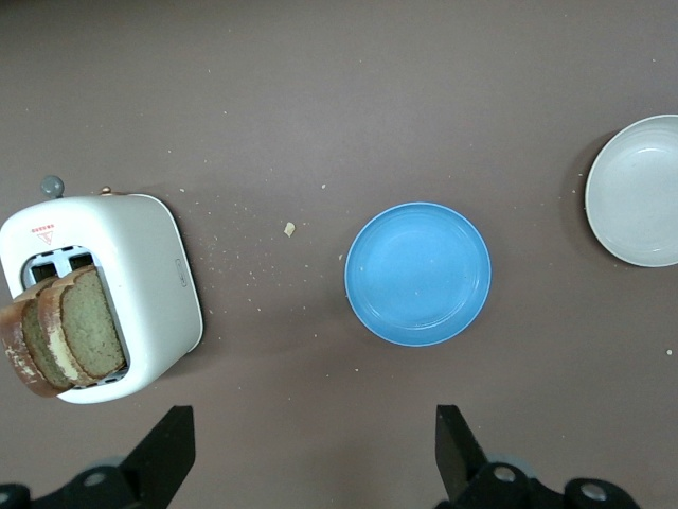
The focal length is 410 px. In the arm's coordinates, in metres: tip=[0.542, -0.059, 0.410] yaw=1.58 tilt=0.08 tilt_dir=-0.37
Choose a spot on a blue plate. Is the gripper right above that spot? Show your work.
Blue plate: pixel (417, 276)
Where the gripper would land: (344, 253)
Gap right in the image ≈ 0.102 m
Gap up in the image ≈ -0.033 m
Image right, in the arm's axes = (cos(yaw), sin(yaw)) = (cos(1.58), sin(1.58)) = (-0.009, 1.000)
Image up, in the arm's axes = (-sin(yaw), cos(yaw)) = (-1.000, -0.009)
Move = gap right × image right + gap up × image up = 0.102 × (-0.009, 1.000) + (-0.033) × (-1.000, -0.009) = (0.032, 0.102) m
Target = tip + move = (0.542, -0.059) + (0.032, 0.102) = (0.574, 0.043) m
Distance to move = √(0.032² + 0.102²) = 0.107 m
Lined up (within 0.02 m)? 0.107 ≥ 0.02, so no
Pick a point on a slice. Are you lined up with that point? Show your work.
Slice: pixel (74, 313)
Where the gripper would land: (344, 253)
Gap right in the image ≈ -0.248 m
Gap up in the image ≈ -0.021 m
Image right, in the arm's axes = (cos(yaw), sin(yaw)) = (cos(1.58), sin(1.58)) = (-0.009, 1.000)
Image up, in the arm's axes = (-sin(yaw), cos(yaw)) = (-1.000, -0.009)
Move = gap right × image right + gap up × image up = -0.248 × (-0.009, 1.000) + (-0.021) × (-1.000, -0.009) = (0.023, -0.248) m
Target = tip + move = (0.542, -0.059) + (0.023, -0.248) = (0.565, -0.307) m
Distance to move = √(0.023² + (-0.248)²) = 0.249 m
Lined up (within 0.02 m)? 0.249 ≥ 0.02, so no
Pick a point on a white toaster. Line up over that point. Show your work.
White toaster: pixel (123, 233)
Where the gripper would land: (344, 253)
Gap right in the image ≈ -0.231 m
Gap up in the image ≈ 0.047 m
Image right, in the arm's axes = (cos(yaw), sin(yaw)) = (cos(1.58), sin(1.58)) = (-0.009, 1.000)
Image up, in the arm's axes = (-sin(yaw), cos(yaw)) = (-1.000, -0.009)
Move = gap right × image right + gap up × image up = -0.231 × (-0.009, 1.000) + 0.047 × (-1.000, -0.009) = (-0.045, -0.231) m
Target = tip + move = (0.542, -0.059) + (-0.045, -0.231) = (0.497, -0.290) m
Distance to move = √((-0.045)² + (-0.231)²) = 0.235 m
Lined up before moving (within 0.02 m)? 0.235 ≥ 0.02, so no
